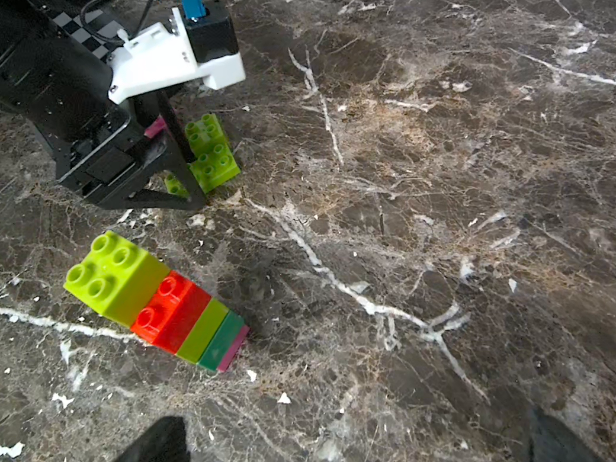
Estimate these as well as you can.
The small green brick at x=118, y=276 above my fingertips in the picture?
Yes.

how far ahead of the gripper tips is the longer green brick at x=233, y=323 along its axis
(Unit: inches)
Roughly 4.9 in.

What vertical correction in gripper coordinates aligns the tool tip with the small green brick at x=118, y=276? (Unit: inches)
The up/down move of the end effector in its own frame that lines it up with the small green brick at x=118, y=276 is 0.9 in down.

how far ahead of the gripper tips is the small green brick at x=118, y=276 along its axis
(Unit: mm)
Something like 88 mm.

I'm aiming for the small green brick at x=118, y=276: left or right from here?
Left, as far as I can tell.

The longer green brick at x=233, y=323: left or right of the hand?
Left, as far as I can tell.

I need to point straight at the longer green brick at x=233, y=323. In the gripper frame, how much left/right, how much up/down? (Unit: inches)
It's 2.9 in to the left and 3.2 in down.

